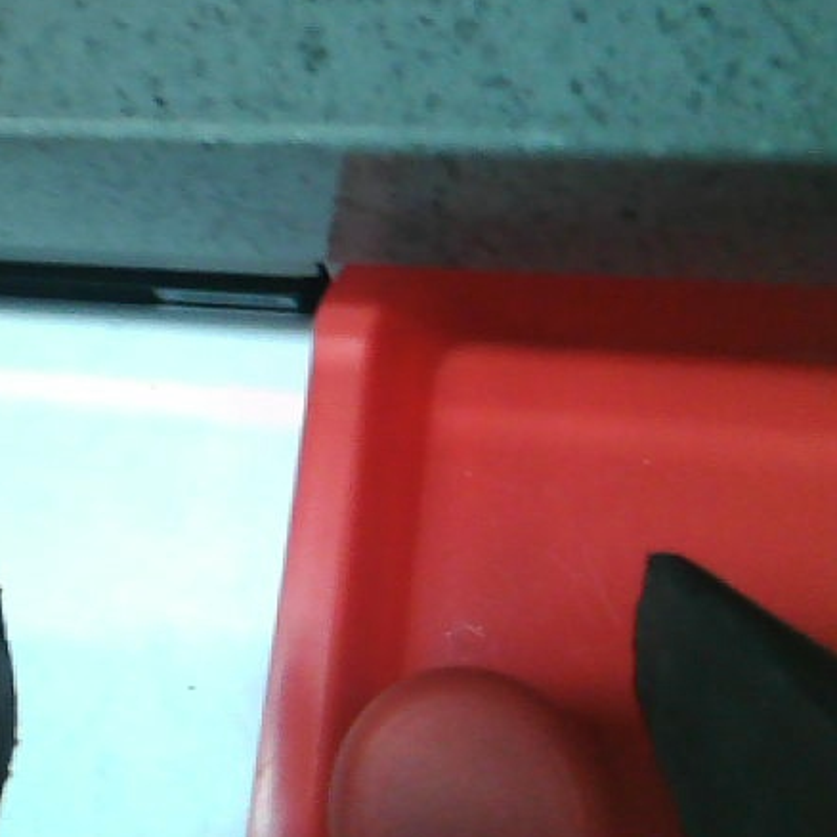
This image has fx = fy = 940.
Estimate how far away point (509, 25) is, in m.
0.146
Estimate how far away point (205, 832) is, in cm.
20.7
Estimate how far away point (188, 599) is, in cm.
22.5
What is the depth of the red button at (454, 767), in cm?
13.0
